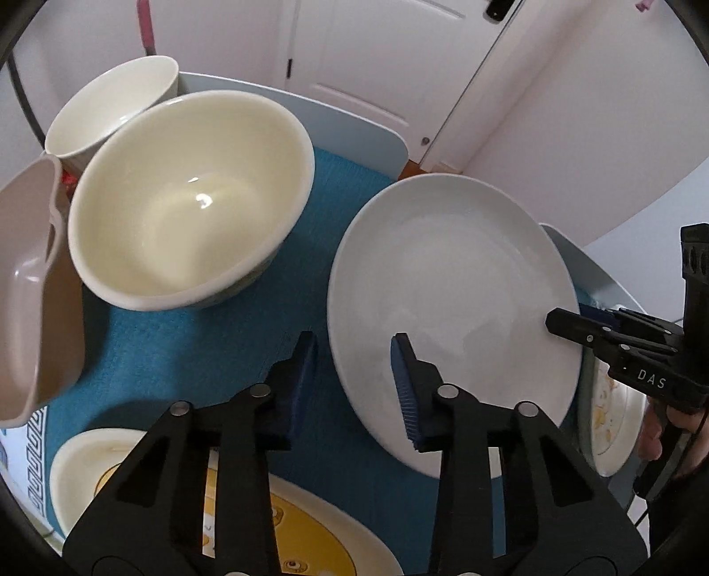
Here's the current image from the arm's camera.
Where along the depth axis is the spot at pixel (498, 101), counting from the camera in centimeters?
73.5

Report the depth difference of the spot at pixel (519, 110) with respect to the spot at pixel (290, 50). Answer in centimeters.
-10.5

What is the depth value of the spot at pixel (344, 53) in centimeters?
76.5

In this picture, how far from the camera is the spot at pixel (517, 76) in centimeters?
61.1

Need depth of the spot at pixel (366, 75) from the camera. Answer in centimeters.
83.9

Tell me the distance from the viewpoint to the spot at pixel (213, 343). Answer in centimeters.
10.2

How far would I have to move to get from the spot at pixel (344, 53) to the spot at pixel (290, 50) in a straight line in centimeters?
24.0

